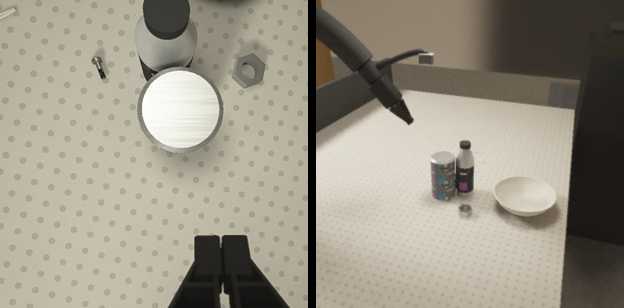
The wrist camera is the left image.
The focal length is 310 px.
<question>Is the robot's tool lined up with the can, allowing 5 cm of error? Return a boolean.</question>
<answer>true</answer>
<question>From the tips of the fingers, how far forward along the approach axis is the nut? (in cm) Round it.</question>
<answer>approximately 26 cm</answer>
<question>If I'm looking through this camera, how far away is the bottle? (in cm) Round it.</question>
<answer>approximately 20 cm</answer>
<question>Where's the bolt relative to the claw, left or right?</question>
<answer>left</answer>
